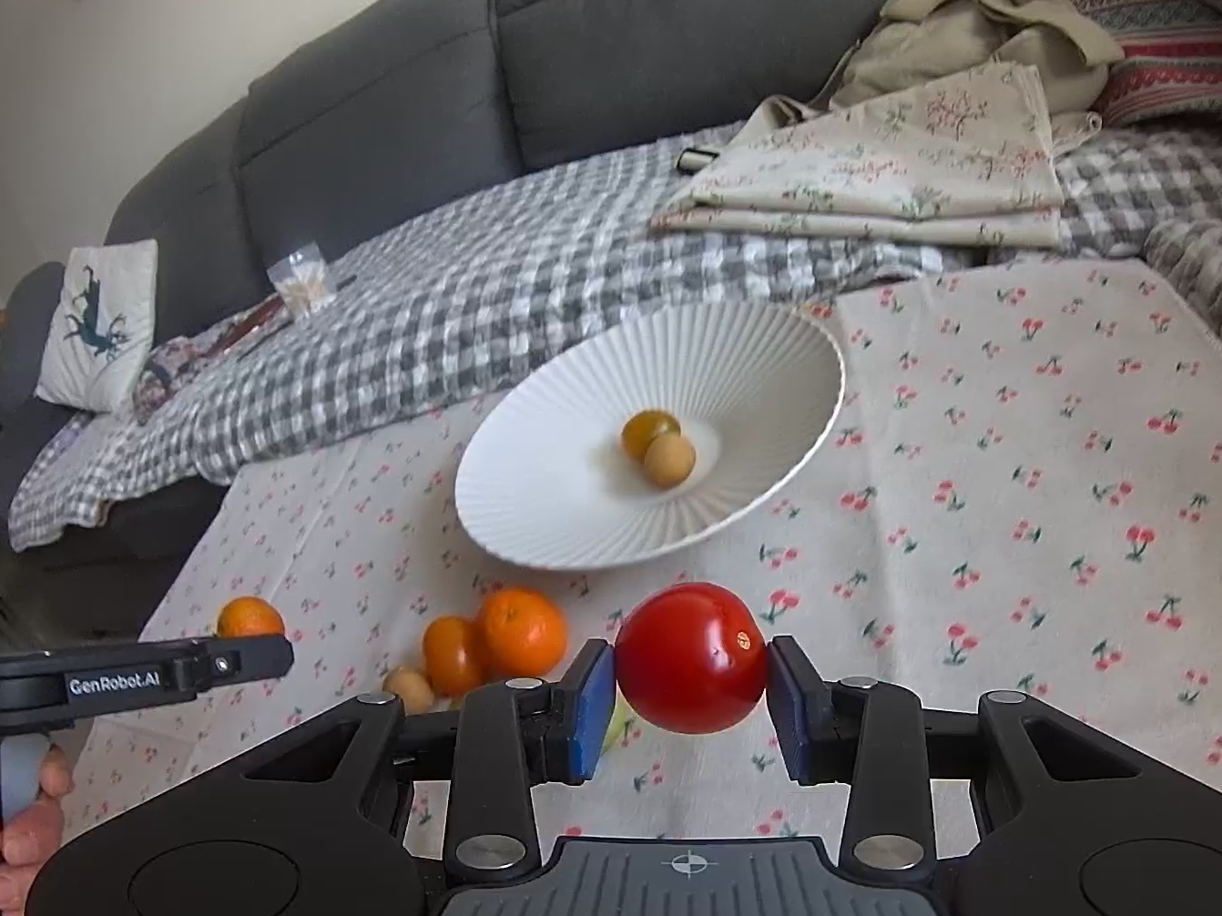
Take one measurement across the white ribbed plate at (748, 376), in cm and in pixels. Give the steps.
True size: about 20.9 cm
Edge pixels: (463, 522), (839, 351)
Size in pixels = sqrt((839 - 463)^2 + (522 - 351)^2) = 413 px
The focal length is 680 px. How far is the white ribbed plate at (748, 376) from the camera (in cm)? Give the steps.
Distance from the camera = focal length * true size / size in pixels = 680 * 20.9 / 413 = 34.4 cm
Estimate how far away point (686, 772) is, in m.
0.236
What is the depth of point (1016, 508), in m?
0.274
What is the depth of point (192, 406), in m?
0.662
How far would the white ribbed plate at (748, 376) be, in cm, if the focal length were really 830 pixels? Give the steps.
Distance from the camera = focal length * true size / size in pixels = 830 * 20.9 / 413 = 42.0 cm
